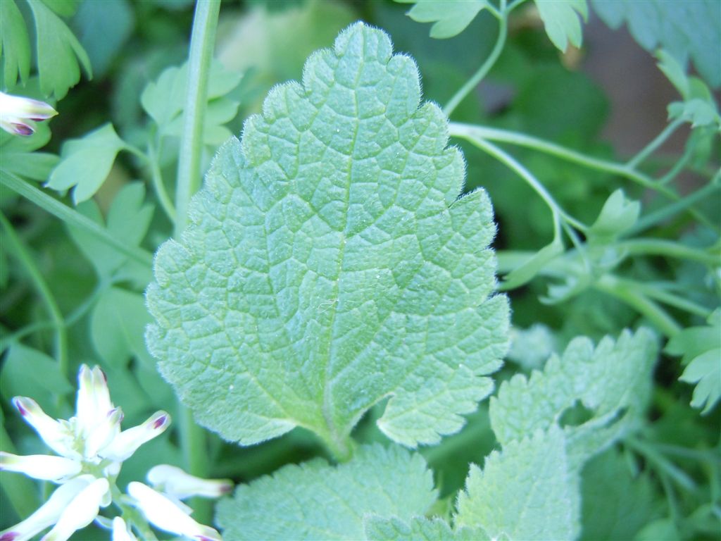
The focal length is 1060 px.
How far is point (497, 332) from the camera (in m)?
0.12
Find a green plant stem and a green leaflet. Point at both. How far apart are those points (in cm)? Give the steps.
Green plant stem: at (557, 152), depth ≈ 14.5 cm
Green leaflet: at (334, 265), depth ≈ 11.7 cm
Offset in the image plane ≈ 3.4 cm
Depth offset = 14.5 - 11.7 = 2.8 cm
Distance = √(offset in the image plane² + depth offset²) = √(3.4² + 2.8²) = 4.4 cm
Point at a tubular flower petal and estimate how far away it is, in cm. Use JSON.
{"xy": [186, 483], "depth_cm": 12.1}
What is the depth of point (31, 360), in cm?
13.6
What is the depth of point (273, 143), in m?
0.11
